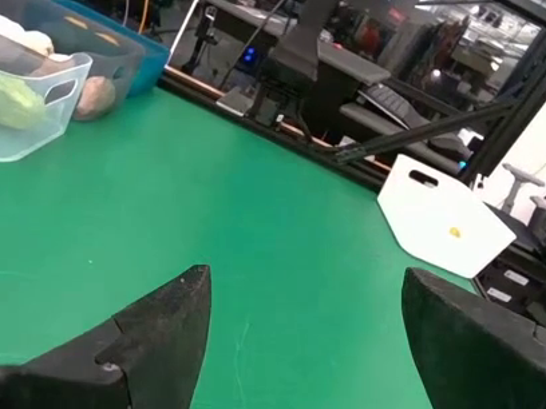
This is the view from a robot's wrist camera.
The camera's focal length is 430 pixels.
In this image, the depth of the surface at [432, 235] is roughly 0.587 m.
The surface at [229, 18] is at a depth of 1.098 m.
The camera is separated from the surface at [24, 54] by 0.430 m.
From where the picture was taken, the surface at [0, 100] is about 0.334 m away.
